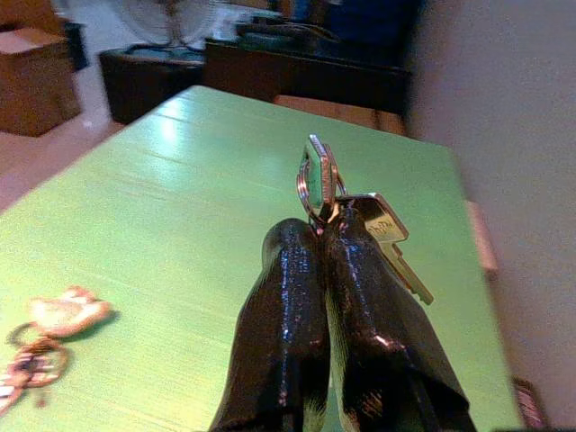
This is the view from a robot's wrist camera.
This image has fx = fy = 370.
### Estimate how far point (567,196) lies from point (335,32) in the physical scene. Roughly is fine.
about 838 mm

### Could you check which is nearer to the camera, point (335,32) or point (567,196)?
point (567,196)

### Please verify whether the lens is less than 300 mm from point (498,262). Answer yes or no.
no

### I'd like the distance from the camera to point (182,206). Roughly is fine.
about 367 mm

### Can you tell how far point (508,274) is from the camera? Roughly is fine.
about 359 mm

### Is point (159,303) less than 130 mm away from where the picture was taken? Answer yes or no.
no

